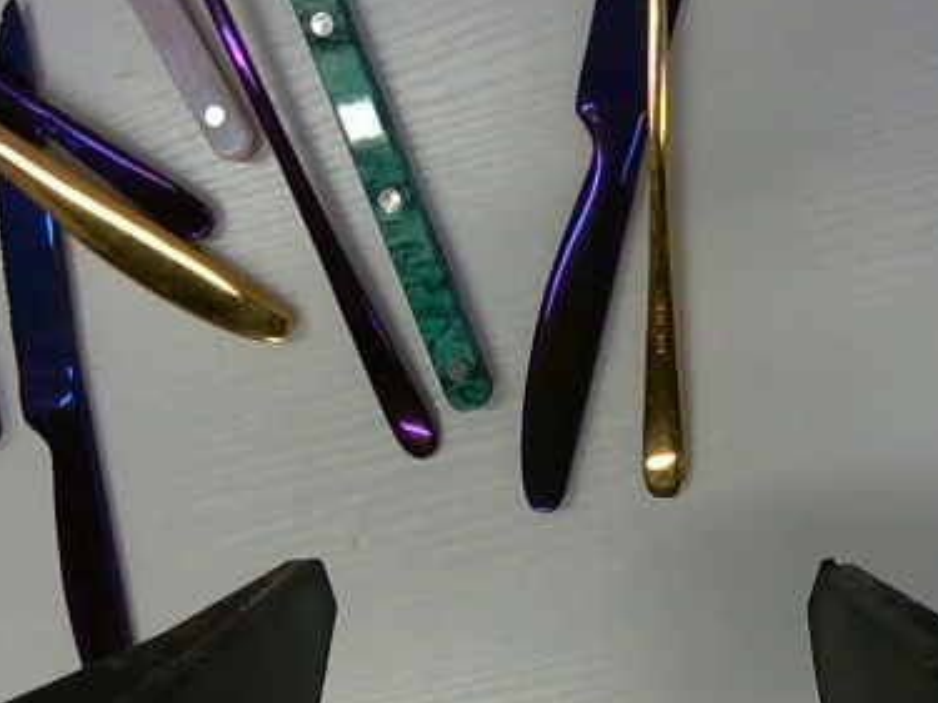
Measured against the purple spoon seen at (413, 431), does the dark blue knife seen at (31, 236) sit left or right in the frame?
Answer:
Left
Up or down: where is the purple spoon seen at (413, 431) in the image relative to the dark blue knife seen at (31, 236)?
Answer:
Down
